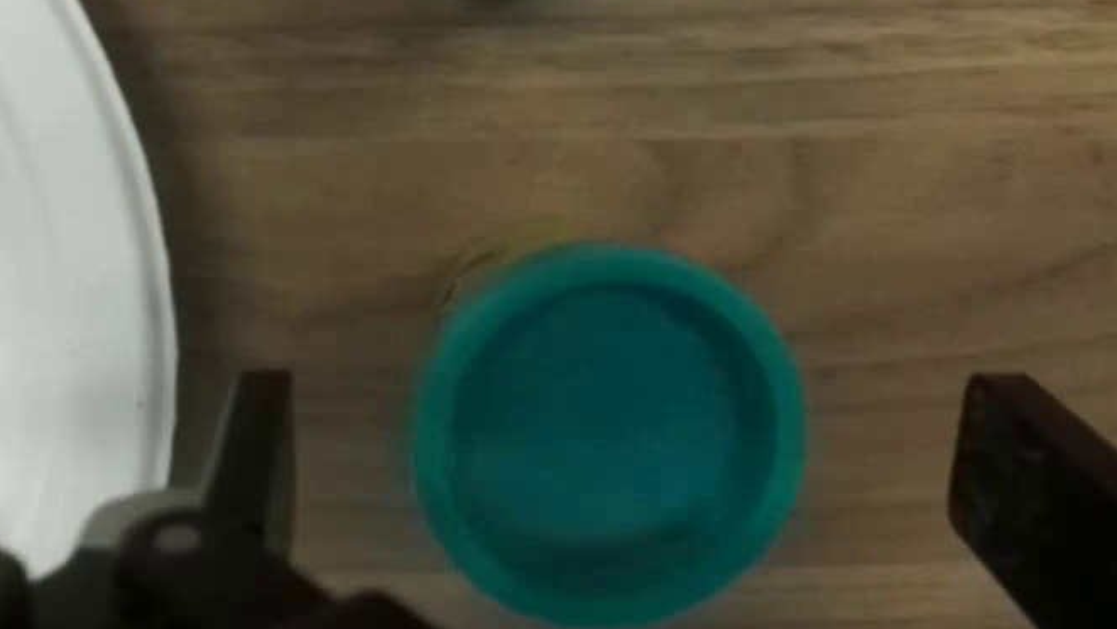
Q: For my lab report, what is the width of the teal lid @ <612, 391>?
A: 5.1 cm
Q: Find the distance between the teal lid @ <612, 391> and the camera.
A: 16.2 cm
